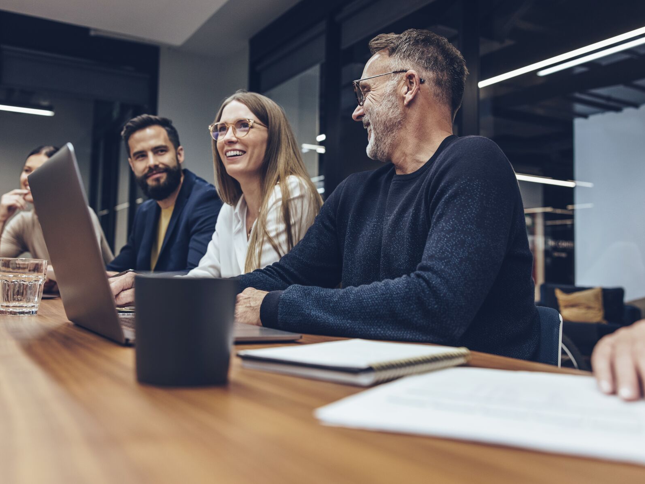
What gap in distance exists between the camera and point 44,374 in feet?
1.71

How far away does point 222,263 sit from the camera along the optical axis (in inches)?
82.9

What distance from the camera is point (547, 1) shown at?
3832mm

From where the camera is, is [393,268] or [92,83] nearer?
[393,268]

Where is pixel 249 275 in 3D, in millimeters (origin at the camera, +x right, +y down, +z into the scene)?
(-180, 83, 1380)

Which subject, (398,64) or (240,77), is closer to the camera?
(398,64)

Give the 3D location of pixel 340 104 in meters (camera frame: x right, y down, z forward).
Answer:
(0.14, -1.07, 4.35)

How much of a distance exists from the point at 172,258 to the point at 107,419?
7.37ft

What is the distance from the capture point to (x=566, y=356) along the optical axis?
14.4ft

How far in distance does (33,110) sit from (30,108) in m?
0.04

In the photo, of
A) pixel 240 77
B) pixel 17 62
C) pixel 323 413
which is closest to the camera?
pixel 323 413

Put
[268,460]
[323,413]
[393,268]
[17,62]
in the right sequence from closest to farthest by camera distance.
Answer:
[268,460] < [323,413] < [393,268] < [17,62]

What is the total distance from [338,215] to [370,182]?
124 mm

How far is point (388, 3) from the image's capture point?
3.86 meters

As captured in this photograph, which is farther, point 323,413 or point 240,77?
point 240,77

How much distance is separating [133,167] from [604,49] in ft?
12.2

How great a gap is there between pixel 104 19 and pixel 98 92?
3.08 ft

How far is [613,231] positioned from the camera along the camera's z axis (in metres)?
5.56

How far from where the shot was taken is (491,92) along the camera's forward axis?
4403mm

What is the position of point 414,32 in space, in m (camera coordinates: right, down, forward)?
(0.25, -0.57, 1.53)

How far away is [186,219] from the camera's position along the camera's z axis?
253cm

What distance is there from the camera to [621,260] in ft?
18.2

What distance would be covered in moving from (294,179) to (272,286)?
68 centimetres
